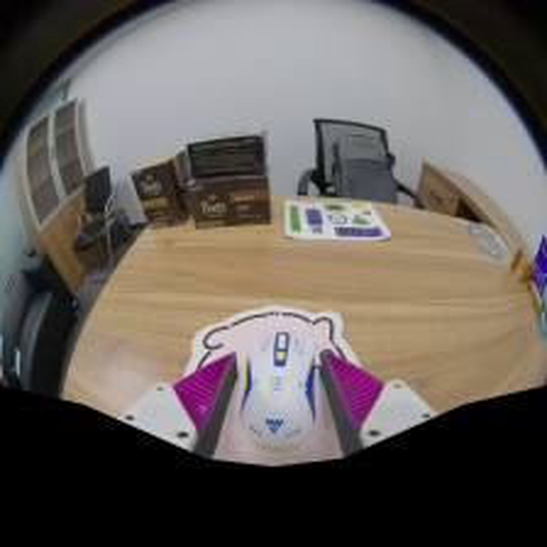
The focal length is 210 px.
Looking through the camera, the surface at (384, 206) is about 0.454 metres away.
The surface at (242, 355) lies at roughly 0.220 metres from the camera.
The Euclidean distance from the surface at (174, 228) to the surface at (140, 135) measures 1.591 metres.
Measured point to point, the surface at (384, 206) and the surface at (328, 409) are 0.463 metres apart.
